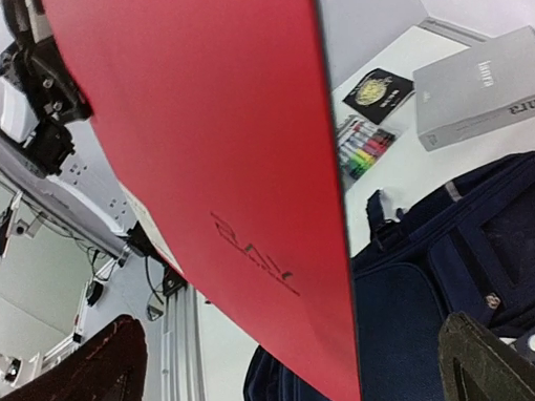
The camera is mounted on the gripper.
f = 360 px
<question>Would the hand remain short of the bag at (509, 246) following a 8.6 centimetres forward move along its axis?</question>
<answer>Yes.</answer>
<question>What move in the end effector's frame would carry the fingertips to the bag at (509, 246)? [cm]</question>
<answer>right 20.3, down 12.3 and forward 16.6</answer>
